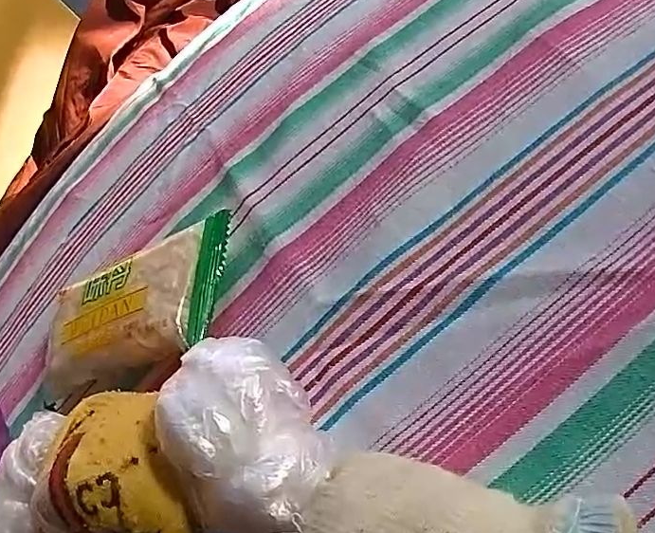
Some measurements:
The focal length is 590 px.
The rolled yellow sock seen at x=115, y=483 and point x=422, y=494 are 9.1 centimetres apart.
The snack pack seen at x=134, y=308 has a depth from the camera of 22.2 centimetres.
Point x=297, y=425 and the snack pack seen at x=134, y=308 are 9.8 centimetres apart.
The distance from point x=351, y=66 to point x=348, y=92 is 1.8 centimetres.
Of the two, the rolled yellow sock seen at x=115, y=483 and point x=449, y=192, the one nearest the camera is the rolled yellow sock seen at x=115, y=483.
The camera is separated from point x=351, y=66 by 25.6 centimetres.
